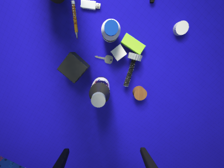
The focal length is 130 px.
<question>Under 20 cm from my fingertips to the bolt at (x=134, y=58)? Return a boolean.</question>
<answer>false</answer>
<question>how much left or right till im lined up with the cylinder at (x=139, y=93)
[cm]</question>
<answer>10 cm to the right</answer>
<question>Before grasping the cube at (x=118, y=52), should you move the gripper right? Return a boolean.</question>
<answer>true</answer>
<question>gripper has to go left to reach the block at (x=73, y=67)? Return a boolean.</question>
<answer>true</answer>
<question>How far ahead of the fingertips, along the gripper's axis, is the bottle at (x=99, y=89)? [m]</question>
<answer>approximately 0.15 m</answer>
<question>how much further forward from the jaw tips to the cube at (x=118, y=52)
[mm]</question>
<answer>approximately 239 mm</answer>
